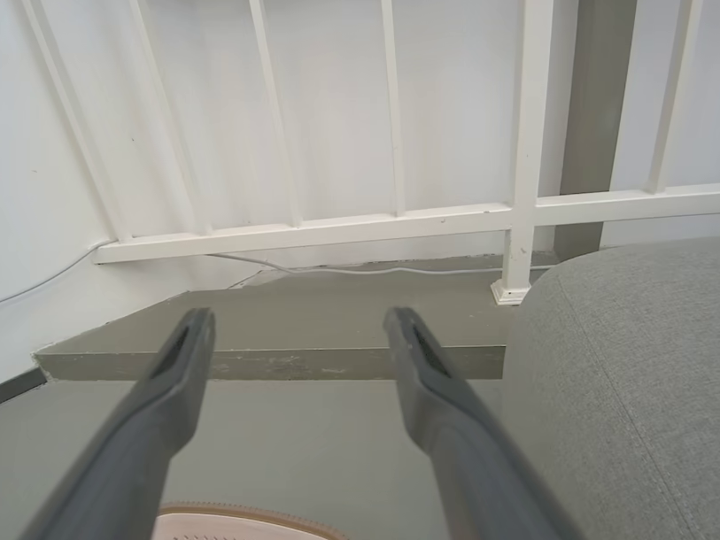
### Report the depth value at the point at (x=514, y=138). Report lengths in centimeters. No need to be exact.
Looks like 75 centimeters.

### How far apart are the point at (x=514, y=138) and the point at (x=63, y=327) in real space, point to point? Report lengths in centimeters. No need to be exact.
I get 97 centimeters.

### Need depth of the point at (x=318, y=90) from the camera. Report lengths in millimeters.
Around 920 millimeters.

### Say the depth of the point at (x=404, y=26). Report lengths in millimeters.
The depth is 863 millimeters.

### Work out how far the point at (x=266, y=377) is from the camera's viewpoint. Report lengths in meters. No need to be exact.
The camera is 0.81 meters from the point at (x=266, y=377).

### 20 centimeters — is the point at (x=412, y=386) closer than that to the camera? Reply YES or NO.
YES

